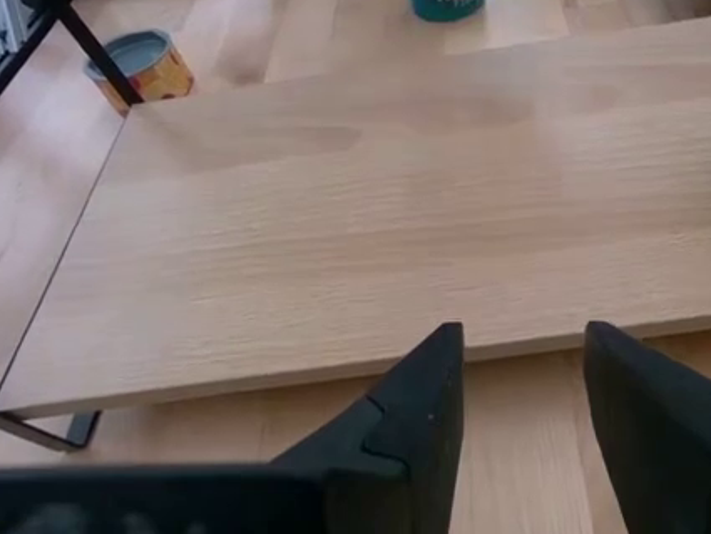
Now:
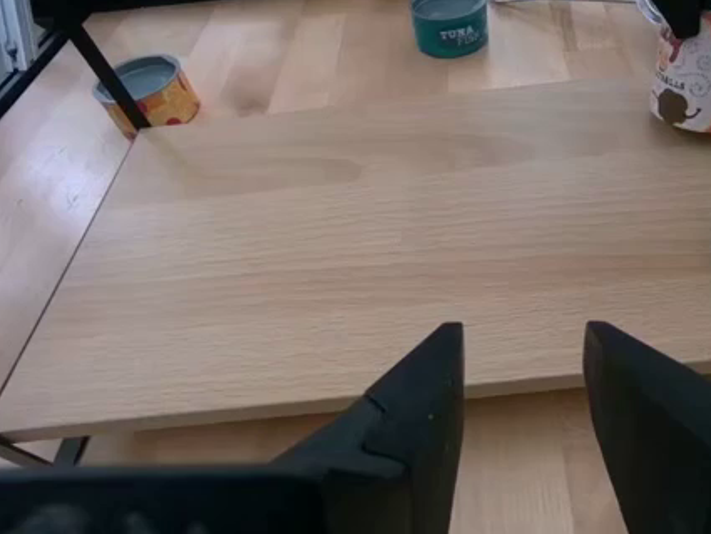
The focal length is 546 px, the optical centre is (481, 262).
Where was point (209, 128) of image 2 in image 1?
[203, 100]
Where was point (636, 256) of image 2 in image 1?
[641, 212]
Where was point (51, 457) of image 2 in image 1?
[63, 432]
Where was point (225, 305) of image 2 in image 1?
[226, 276]
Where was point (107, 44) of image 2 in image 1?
[97, 21]
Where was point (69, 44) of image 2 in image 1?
[58, 24]
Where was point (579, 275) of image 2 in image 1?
[583, 233]
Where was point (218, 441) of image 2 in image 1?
[227, 412]
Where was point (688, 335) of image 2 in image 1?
[696, 289]
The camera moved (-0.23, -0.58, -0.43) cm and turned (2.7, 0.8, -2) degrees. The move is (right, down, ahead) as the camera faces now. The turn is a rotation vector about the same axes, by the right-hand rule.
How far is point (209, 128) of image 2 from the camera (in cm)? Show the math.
Same point in image 1: (203, 100)
Lens distortion: small
Corrected for the turn = (203, 100) rotated by (-2.7, -0.8, 2) degrees = (202, 117)
Disparity in y = 117 - 128 = -11 px
Pixels from centre = 117 - 262 = -145 px
Depth = (focal length * move down - pixels from centre * move ahead) / disparity = (546 * (-0.58) - (-145) * (-0.43)) / (-11) = (-316.68 - 62.35) / (-11) = -379.03 / (-11) = 34.5 cm
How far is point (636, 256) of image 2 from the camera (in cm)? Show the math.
Same point in image 1: (641, 212)
Lens distortion: small
Corrected for the turn = (641, 212) rotated by (-2.7, -0.8, 2) degrees = (633, 243)
Disparity in y = 243 - 256 = -13 px
Pixels from centre = 243 - 262 = -19 px
Depth = (focal length * move down - pixels from centre * move ahead) / disparity = (546 * (-0.58) - (-19) * (-0.43)) / (-13) = (-316.68 - 8.17) / (-13) = -324.85 / (-13) = 25.0 cm
